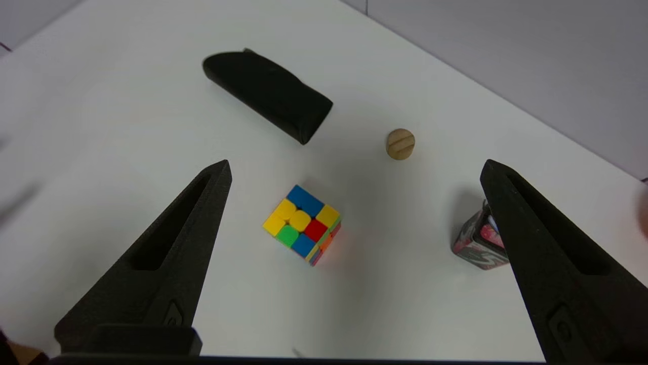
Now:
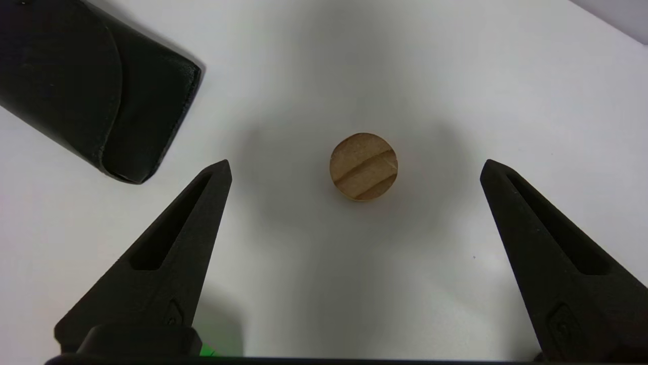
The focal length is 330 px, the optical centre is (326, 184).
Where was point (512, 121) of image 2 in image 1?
[467, 132]
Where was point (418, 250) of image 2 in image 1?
[423, 181]
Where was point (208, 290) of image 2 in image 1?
[327, 192]
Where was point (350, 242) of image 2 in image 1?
[393, 176]
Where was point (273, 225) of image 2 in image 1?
[358, 167]
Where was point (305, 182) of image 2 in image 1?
[373, 150]
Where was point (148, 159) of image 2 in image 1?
[308, 134]
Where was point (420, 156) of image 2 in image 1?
[426, 143]
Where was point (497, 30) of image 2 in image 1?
[461, 97]
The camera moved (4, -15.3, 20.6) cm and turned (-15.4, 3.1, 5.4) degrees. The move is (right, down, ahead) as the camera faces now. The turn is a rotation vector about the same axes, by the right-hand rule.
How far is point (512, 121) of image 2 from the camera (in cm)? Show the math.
In image 1: (467, 132)
Lens distortion: small
Without the rotation = (467, 132) rotated by (15.4, -3.1, -5.4) degrees = (448, 23)
Disparity in y = 23 - 121 = -98 px
Pixels from centre = 23 - 184 = -161 px
Depth = (focal length × move down - pixels from centre × move ahead) / disparity = (330 × (-15.3) - (-161) × 20.6) / (-98) = (-5049 - (-3316.6)) / (-98) = -1732.4 / (-98) = 17.7 cm
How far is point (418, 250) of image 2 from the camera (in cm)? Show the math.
In image 1: (423, 181)
Lens distortion: small
Without the rotation = (423, 181) rotated by (15.4, -3.1, -5.4) degrees = (403, 82)
Disparity in y = 82 - 250 = -168 px
Pixels from centre = 82 - 184 = -102 px
Depth = (focal length × move down - pixels from centre × move ahead) / disparity = (330 × (-15.3) - (-102) × 20.6) / (-168) = (-5049 - (-2101.2)) / (-168) = -2947.8 / (-168) = 17.5 cm
